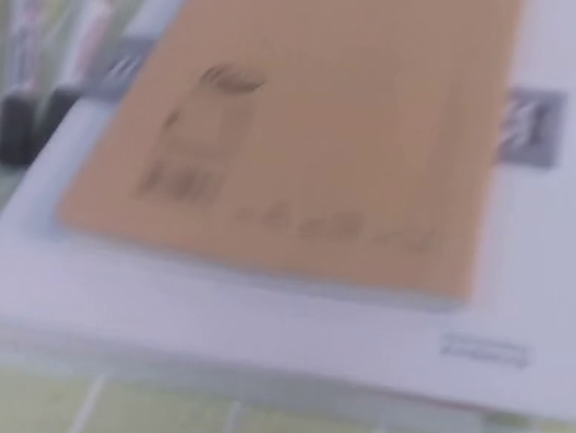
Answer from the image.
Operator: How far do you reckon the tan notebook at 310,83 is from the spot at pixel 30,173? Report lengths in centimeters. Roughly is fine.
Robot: Roughly 11 cm
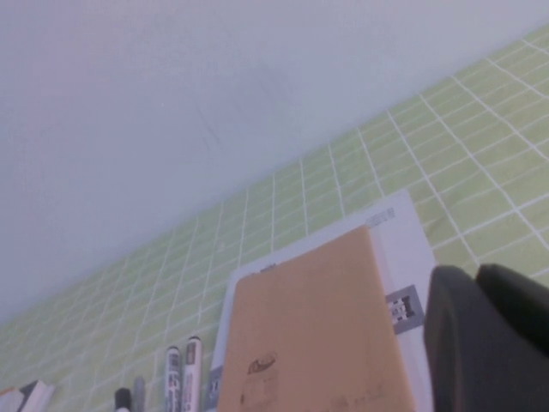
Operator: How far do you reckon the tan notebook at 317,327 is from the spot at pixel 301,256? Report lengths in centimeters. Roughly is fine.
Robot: Roughly 11 cm
